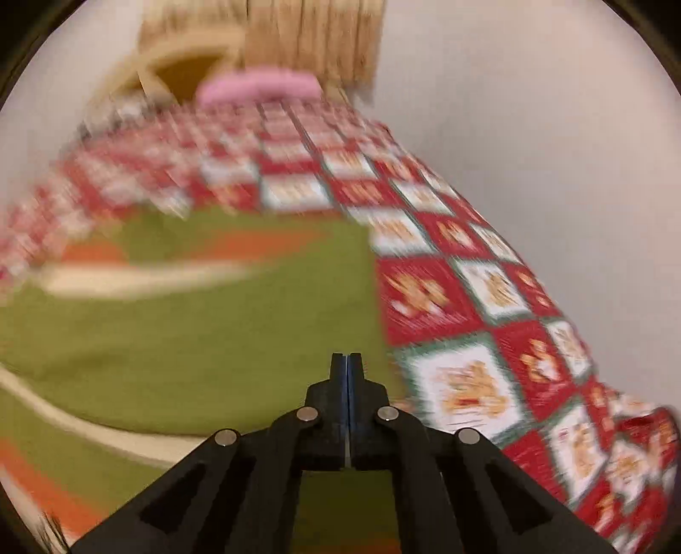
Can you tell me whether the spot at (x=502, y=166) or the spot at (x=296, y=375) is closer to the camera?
spot at (x=296, y=375)

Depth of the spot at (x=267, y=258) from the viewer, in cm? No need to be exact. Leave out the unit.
21

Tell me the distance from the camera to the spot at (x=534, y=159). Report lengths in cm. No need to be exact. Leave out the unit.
83

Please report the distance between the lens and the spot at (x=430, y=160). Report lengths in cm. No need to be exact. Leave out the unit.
161

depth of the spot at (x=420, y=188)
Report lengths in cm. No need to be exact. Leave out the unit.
38

